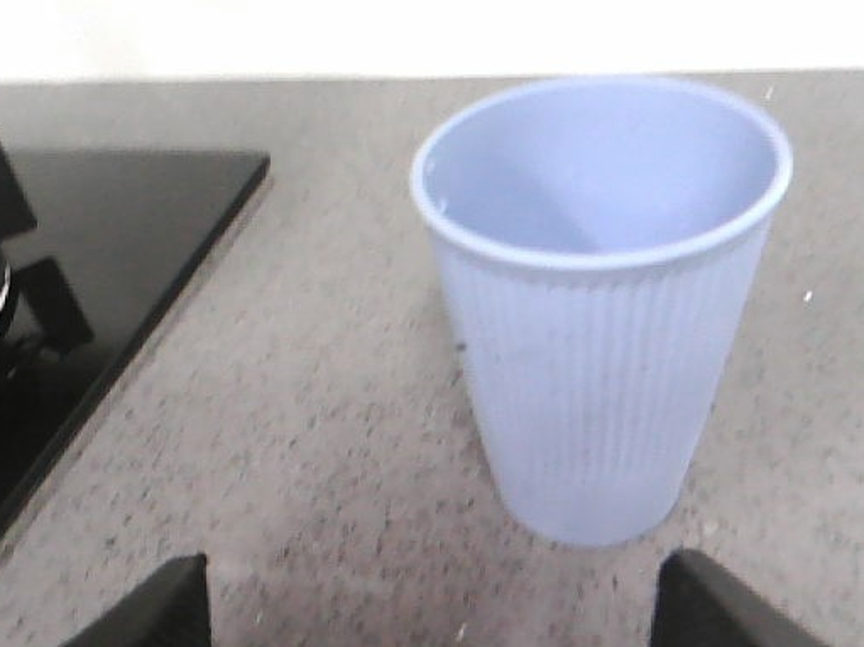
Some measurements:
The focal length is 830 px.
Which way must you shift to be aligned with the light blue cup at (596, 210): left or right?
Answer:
It's right for the light blue cup at (596, 210).
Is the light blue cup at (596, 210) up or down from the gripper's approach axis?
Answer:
Move the gripper up.
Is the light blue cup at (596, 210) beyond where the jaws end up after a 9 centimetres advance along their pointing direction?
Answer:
Yes
